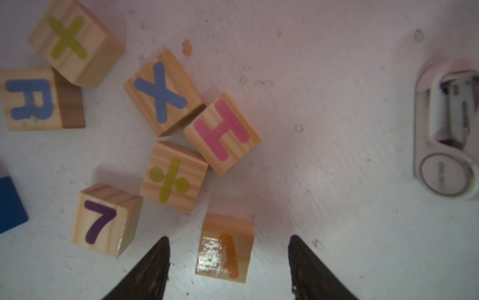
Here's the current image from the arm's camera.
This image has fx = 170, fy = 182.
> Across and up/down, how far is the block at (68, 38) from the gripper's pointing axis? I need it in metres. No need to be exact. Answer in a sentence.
The in-plane displacement from the gripper axis to the block at (68, 38) amounts to 0.08 m left and 0.10 m up.
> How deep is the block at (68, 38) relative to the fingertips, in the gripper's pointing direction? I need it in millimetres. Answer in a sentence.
In the gripper's forward direction, the gap from the tips to the block at (68, 38) measures 35 mm.
